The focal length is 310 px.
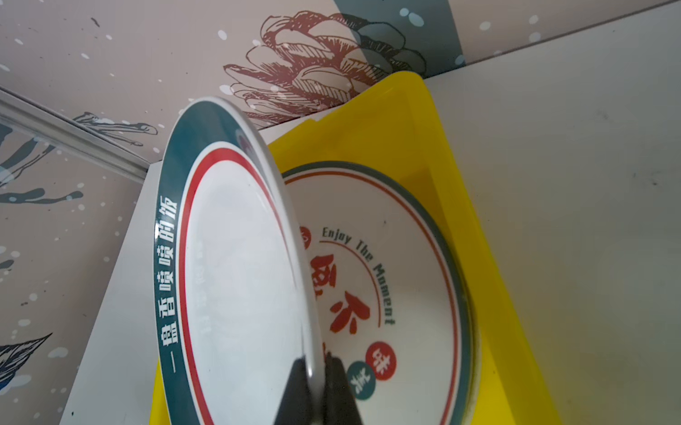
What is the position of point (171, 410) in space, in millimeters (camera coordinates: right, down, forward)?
(-114, 125, 203)

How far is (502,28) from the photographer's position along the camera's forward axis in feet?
0.886

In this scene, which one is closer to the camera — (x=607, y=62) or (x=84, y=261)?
(x=607, y=62)

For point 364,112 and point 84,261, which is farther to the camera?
point 84,261

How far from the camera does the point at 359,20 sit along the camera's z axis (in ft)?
0.927

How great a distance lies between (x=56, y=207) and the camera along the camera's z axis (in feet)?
1.689

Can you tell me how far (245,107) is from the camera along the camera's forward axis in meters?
0.415

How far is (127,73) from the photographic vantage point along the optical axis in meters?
0.384

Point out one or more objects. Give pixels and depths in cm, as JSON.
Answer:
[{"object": "yellow plastic bin", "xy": [484, 272], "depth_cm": 13.9}]

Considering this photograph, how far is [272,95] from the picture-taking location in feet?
1.272

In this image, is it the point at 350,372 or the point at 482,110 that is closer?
the point at 350,372

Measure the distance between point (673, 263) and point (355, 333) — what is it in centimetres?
17.7

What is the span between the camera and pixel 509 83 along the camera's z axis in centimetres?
26.1

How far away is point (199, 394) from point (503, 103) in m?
0.305

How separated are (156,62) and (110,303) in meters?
0.387

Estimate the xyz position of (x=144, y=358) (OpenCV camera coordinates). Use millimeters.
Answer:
(-265, 184, 400)

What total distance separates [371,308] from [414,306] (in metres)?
0.028

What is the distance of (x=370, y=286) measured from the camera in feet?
0.632
